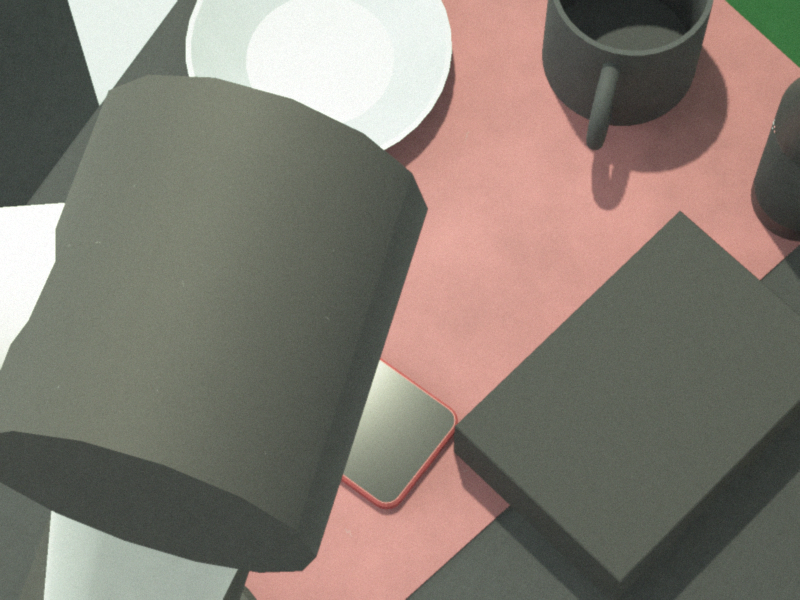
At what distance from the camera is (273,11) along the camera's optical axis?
51.35 inches

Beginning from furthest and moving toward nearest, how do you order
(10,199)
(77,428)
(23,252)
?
(10,199) → (23,252) → (77,428)

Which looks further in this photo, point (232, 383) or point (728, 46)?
point (728, 46)

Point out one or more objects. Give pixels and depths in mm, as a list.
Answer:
- mug (619, 72): 1212 mm

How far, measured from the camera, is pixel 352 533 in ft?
3.911

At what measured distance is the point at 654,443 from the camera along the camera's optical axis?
1.161 m

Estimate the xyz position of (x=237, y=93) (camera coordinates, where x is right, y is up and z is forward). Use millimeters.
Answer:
(-43, 54, 580)

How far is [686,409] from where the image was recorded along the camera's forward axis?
45.98 inches

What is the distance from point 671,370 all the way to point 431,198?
181mm

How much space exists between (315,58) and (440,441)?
0.247 meters

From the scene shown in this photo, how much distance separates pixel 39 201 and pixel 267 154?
71.5 cm

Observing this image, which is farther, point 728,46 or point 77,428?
point 728,46

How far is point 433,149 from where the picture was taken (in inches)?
50.21

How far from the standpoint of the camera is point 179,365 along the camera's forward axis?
1.812 feet

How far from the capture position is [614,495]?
45.31 inches

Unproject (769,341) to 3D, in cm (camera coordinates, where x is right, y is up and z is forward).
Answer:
(19.8, -2.2, 118.2)

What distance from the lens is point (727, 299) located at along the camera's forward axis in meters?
1.191

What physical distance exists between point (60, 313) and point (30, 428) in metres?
0.032
